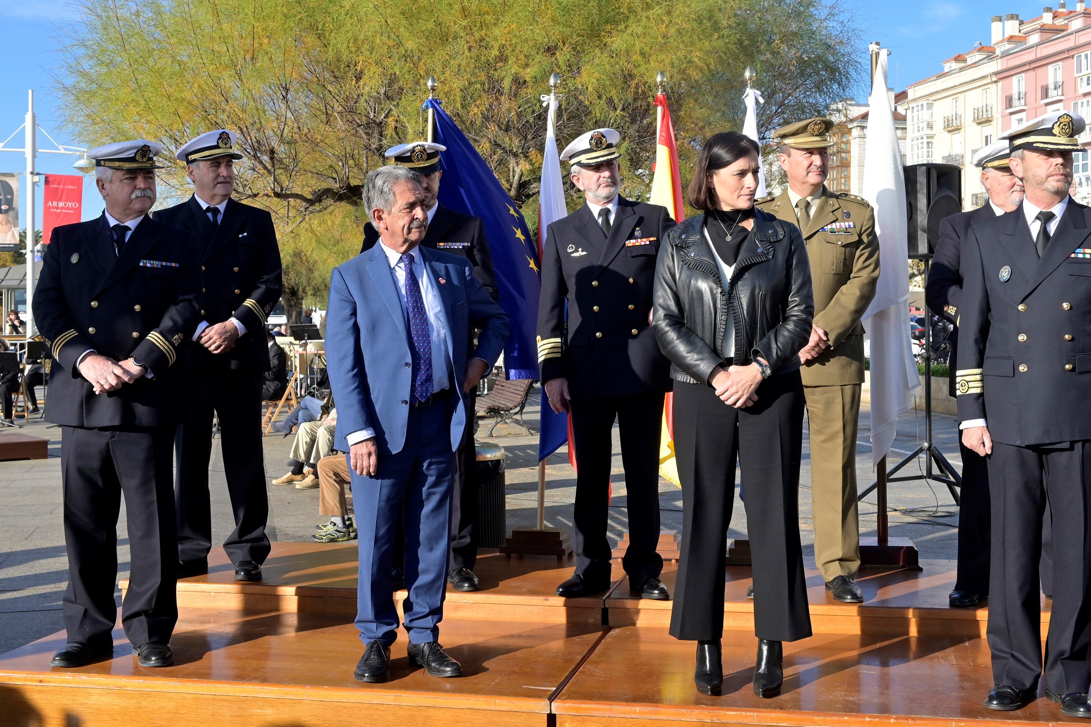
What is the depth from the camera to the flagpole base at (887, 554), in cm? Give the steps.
Opposite edges: (859, 549), (917, 554)
True span parallel to the image plane ~ 31.5 cm
Apparent span = sqrt((917 - 859)**2 + (554 - 549)**2) = 58 px
Focal length ~ 1050 px
Depth = focal length * true span / apparent span = 1050 * 31.5 / 58 = 570.3 cm
